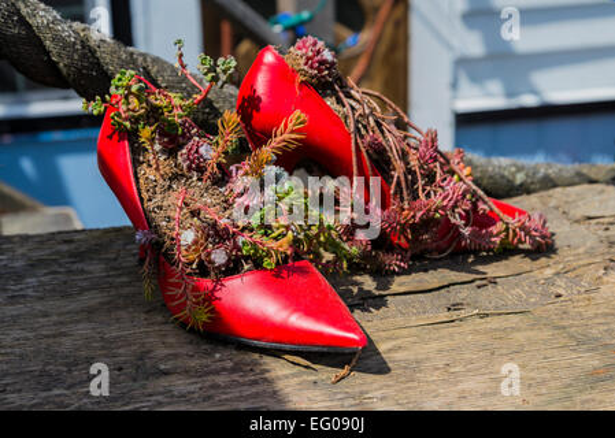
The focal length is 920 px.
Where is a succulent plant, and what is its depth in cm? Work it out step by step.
Location: (312, 60)
Edge pixels: (295, 44), (333, 80)
Span in the image = √((333 - 295)² + (80 - 44)²) = 52 px
True span ≈ 3.9 cm
Distance = focal length × true span / span in the image = 920 × 3.9 / 52 = 69.0 cm
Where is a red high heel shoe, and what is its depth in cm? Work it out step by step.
Location: (319, 130)
Edge pixels: (243, 81), (489, 226)
Span in the image = √((489 - 243)² + (226 - 81)²) = 286 px
True span ≈ 21.2 cm
Distance = focal length × true span / span in the image = 920 × 21.2 / 286 = 68.2 cm
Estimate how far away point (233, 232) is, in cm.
62.3
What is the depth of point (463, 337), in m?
0.628
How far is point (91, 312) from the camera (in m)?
0.666
